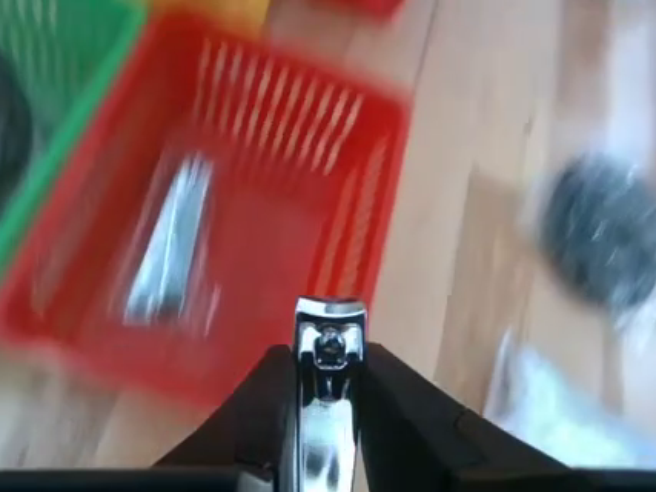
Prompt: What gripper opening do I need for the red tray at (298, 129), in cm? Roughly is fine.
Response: 12 cm

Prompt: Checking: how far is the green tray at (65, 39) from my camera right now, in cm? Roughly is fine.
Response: 22 cm

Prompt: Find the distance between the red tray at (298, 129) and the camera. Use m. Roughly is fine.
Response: 0.24 m

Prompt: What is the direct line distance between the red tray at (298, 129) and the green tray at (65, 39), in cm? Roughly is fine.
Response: 11 cm

